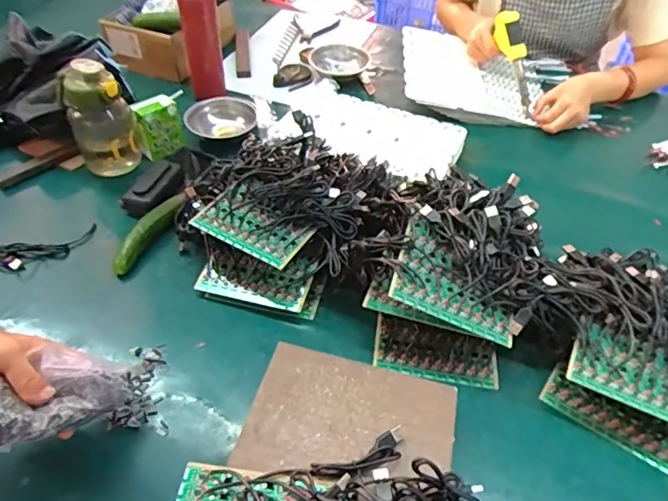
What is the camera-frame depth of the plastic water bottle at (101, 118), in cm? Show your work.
Edge pixels: (80, 58), (121, 175)
Physical span across the view ≈ 19.3 cm
Span in the image = √((121 − 80)² + (175 − 58)²) = 124 px
Focal length ≈ 500 px
Distance = focal length × physical span ÷ span in the image = 500 × 19.3 ÷ 124 = 77.8 cm
